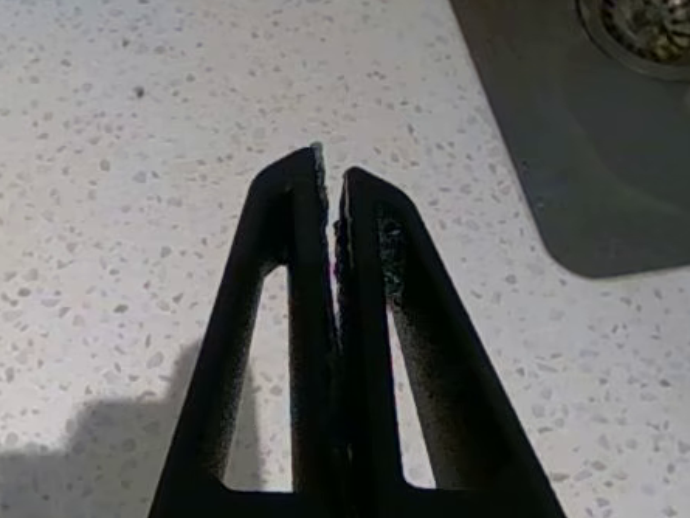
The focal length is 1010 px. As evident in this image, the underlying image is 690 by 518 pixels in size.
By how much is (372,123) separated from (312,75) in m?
0.028

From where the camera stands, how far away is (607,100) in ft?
2.080

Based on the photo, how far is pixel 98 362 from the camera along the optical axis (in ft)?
0.937

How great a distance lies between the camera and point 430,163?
33.7cm

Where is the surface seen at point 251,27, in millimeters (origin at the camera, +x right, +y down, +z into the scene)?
(-33, -83, 353)

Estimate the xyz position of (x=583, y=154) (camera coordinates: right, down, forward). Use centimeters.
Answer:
(14.3, -6.4, 62.5)

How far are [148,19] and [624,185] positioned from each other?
14.37 inches

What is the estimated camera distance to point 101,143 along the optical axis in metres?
0.321

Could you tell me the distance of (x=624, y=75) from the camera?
0.645m

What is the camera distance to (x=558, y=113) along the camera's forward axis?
0.626 meters

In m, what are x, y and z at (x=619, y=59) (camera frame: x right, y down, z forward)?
(0.172, -0.126, 0.651)

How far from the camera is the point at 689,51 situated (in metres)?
0.665

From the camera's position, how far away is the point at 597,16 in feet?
2.180

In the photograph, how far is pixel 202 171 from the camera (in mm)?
322
